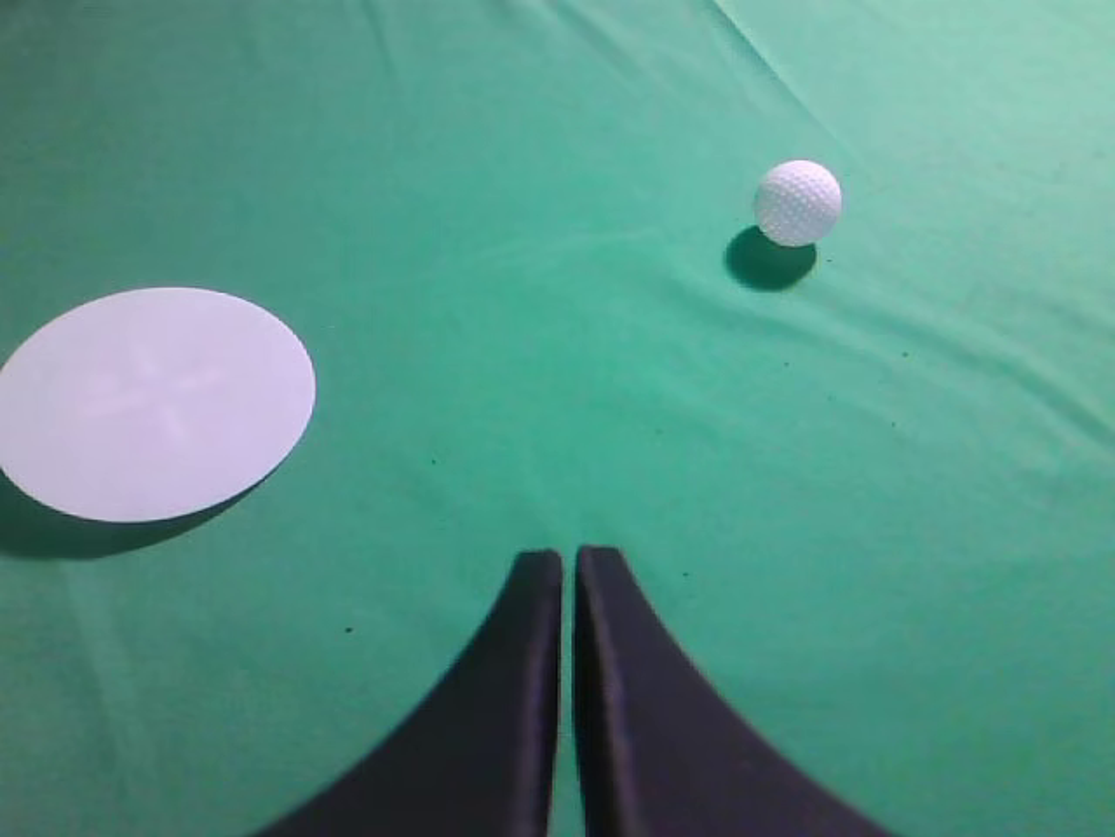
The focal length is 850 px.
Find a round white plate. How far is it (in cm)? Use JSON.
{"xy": [152, 401], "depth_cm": 33.9}
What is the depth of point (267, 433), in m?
0.34
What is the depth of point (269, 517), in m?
0.32
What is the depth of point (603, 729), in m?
0.08
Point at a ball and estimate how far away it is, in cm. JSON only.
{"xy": [798, 201], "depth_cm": 38.8}
